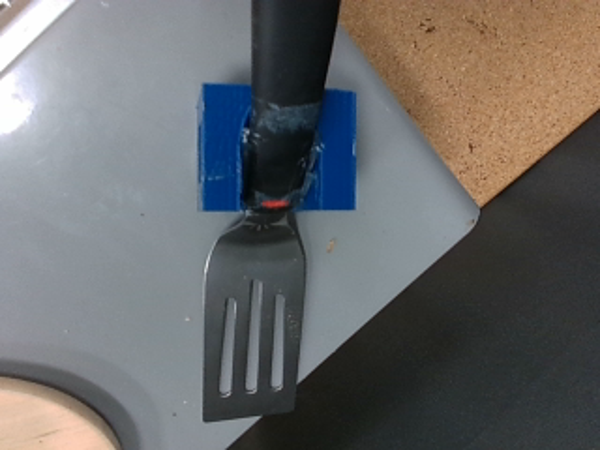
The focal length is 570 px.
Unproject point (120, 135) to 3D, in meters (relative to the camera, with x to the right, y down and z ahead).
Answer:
(-0.069, -0.032, 0.211)

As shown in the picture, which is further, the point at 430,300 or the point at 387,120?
the point at 430,300

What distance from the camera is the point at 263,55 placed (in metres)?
0.162

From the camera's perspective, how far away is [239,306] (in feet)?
0.788

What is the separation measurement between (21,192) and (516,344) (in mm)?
326

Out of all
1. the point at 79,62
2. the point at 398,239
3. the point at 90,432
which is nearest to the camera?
the point at 79,62

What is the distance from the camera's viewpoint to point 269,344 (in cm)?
25.1

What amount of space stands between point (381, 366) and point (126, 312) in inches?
11.02

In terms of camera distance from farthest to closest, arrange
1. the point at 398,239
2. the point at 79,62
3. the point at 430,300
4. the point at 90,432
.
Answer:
the point at 430,300
the point at 398,239
the point at 90,432
the point at 79,62

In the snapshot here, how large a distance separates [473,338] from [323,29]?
0.324 metres

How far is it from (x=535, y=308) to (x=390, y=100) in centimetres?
24.3

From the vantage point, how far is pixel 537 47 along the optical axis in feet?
1.653

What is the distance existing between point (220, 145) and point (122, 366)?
11.6cm

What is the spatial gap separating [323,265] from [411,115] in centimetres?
28.7

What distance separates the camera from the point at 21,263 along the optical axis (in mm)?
217

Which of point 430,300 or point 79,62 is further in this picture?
point 430,300

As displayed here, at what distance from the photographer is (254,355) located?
25.1 cm

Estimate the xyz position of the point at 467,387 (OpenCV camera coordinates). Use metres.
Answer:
(0.110, 0.114, 0.399)

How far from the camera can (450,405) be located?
0.396 m

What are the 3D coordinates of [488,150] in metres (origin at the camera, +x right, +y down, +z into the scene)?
(0.164, -0.065, 0.525)

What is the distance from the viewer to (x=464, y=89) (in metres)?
0.502

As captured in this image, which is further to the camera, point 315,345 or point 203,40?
point 315,345

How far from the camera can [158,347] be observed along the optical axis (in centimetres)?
24.1
